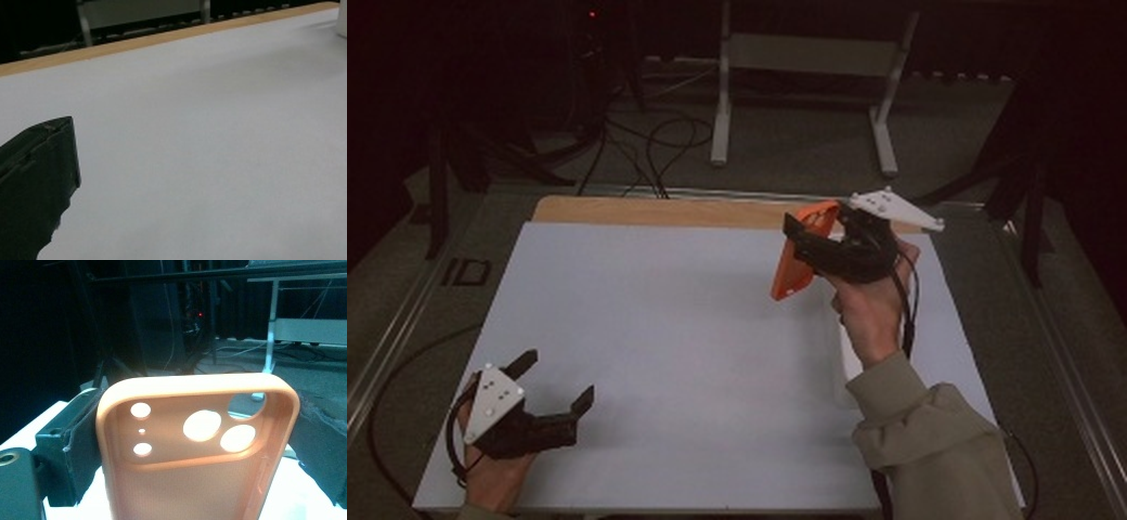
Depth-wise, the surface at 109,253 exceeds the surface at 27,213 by 5 inches.
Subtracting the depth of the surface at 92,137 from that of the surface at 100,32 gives 72 inches.
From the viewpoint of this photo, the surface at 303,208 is 8 inches away.
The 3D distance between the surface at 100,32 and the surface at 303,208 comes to 83 inches.
